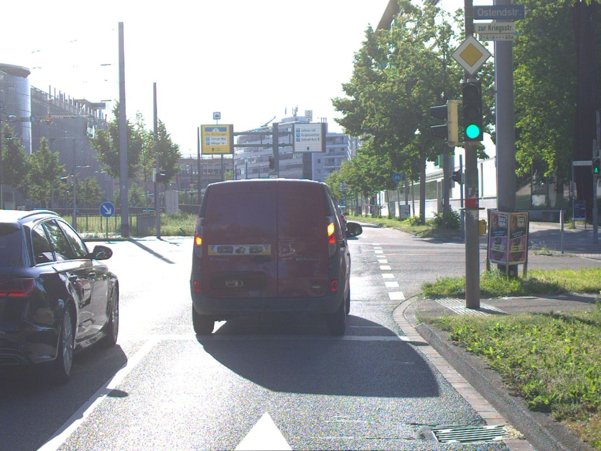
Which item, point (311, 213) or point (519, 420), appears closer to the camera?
point (519, 420)

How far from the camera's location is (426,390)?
10613 millimetres

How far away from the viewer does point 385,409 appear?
953 cm

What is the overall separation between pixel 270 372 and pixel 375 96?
151 feet

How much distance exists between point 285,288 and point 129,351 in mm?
1812

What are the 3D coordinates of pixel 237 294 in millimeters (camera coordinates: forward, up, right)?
(13857, -735, -676)

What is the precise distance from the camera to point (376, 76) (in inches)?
2303

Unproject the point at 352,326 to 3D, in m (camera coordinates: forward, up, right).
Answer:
(14.22, -1.10, 0.57)

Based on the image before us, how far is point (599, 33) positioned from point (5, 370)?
2261 inches

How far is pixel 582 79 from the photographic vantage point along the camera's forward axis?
2574 inches

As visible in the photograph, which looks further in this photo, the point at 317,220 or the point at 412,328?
the point at 412,328

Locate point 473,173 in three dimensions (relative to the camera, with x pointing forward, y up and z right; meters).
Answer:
(52.64, 2.09, 7.10)

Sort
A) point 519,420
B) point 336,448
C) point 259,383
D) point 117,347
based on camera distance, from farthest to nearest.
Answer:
point 117,347, point 259,383, point 519,420, point 336,448

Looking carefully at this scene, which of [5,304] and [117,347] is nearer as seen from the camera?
[5,304]

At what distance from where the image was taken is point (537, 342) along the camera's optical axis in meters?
12.4

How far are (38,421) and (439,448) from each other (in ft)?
9.09

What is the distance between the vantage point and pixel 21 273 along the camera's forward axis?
30.6ft

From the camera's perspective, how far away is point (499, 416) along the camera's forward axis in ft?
30.5

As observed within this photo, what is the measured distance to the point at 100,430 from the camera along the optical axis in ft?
28.3

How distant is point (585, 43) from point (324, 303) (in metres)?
55.3

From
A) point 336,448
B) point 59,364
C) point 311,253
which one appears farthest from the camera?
point 311,253

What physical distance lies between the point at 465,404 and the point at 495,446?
160 centimetres

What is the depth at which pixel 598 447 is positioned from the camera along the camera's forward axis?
24.0ft
